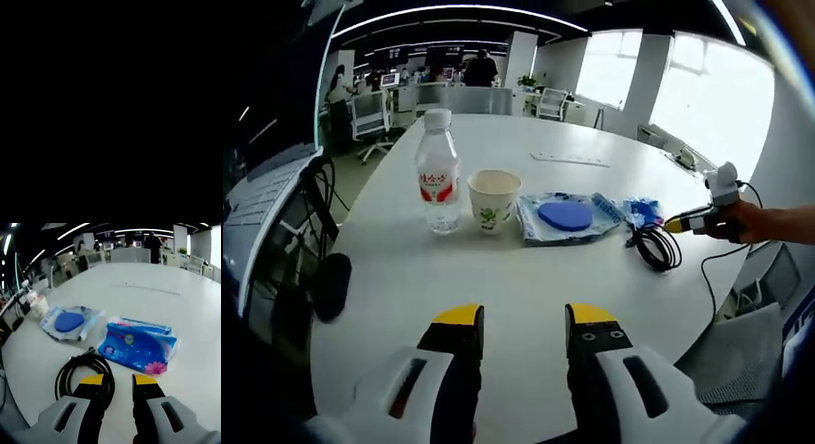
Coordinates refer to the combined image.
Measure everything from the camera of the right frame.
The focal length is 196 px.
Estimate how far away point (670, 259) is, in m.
0.309
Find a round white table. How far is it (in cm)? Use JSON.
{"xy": [500, 278], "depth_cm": 24.0}
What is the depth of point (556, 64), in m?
4.297
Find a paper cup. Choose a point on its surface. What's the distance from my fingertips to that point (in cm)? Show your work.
Where the fingertips would meet: at (521, 295), depth ≈ 12.4 cm
Paper cup: at (492, 198), depth ≈ 24.2 cm
Ahead = object depth − fingertip depth = 24.2 − 12.4 = 11.8 cm
Right of the fingertips ≈ -3.8 cm
Down from the fingertips ≈ -7.7 cm
Total distance = √(ahead² + right² + down²) = √(11.8² + (-3.8)² + (-7.7)²) = 14.6 cm
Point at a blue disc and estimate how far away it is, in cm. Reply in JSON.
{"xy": [566, 216], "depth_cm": 34.2}
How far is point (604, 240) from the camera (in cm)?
32.8
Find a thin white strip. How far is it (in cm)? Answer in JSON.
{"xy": [571, 159], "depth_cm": 59.4}
